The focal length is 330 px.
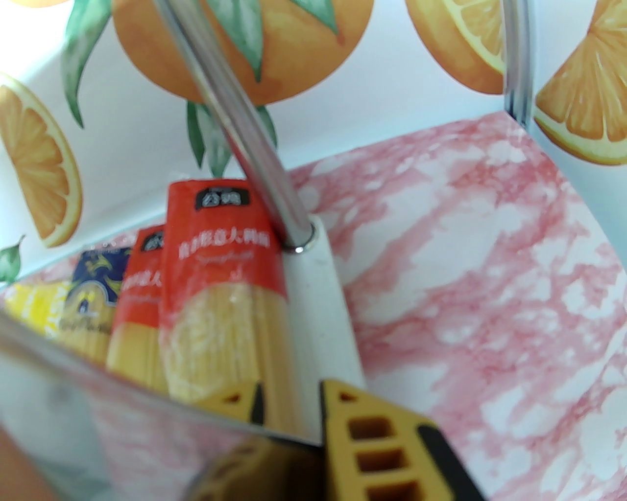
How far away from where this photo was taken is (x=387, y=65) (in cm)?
31.6

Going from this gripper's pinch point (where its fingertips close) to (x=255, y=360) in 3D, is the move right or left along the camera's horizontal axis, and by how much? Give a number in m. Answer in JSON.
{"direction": "left", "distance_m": 0.021}

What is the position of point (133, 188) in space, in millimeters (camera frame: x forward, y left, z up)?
(412, 223, 69)

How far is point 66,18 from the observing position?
8.43 inches

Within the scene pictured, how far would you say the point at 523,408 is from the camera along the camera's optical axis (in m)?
0.158

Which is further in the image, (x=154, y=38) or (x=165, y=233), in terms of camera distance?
(x=154, y=38)

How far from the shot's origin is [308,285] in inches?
8.18

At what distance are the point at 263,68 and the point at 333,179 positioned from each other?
0.473ft

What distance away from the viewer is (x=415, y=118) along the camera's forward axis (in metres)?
0.363

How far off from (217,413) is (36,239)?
0.612 meters

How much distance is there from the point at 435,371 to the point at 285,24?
1.103 feet

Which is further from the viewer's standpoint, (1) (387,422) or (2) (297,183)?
(2) (297,183)

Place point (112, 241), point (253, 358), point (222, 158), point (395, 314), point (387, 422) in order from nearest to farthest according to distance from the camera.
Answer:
point (387, 422), point (253, 358), point (395, 314), point (222, 158), point (112, 241)

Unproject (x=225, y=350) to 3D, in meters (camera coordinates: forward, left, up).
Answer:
(0.156, 0.034, -0.057)

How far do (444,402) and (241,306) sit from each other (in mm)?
156

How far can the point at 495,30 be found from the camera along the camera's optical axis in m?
0.269

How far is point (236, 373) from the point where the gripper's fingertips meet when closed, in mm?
68

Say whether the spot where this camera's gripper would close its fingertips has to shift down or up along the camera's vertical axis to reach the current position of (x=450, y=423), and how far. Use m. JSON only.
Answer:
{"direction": "down", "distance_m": 0.080}

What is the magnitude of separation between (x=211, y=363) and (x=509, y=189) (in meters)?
0.303

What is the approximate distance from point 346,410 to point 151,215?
43.1cm

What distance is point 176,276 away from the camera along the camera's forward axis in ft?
0.619

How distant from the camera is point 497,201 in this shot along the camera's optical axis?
267mm

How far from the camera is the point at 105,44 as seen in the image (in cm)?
25.5

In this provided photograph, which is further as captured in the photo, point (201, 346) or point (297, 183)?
point (297, 183)

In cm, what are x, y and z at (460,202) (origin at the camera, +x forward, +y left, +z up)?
(28.1, -15.9, 3.3)

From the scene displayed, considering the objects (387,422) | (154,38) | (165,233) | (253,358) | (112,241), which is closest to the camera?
(387,422)

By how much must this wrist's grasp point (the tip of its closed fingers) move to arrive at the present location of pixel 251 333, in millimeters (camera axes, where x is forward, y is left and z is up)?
(73, 24, -1)
